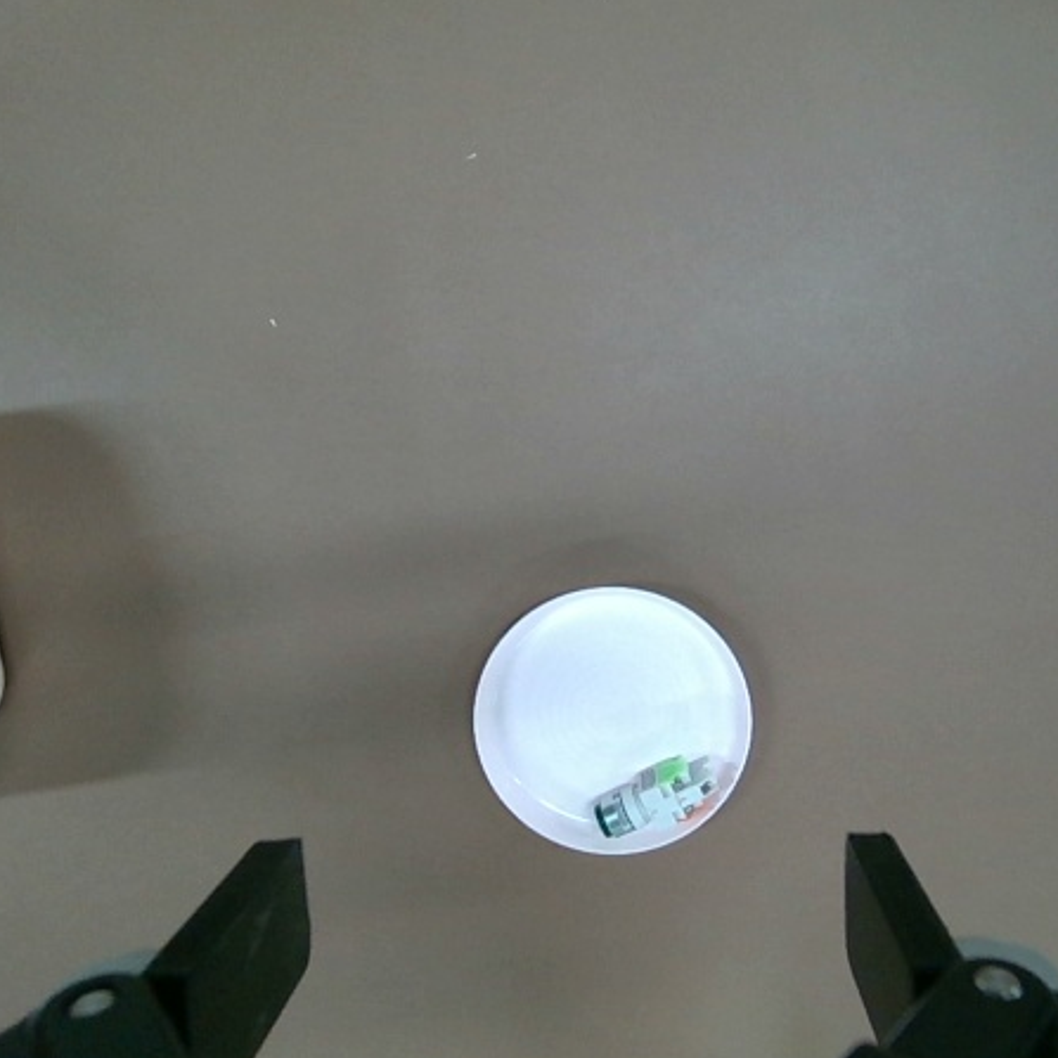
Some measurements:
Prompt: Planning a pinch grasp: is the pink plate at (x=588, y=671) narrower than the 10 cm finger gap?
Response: Nope

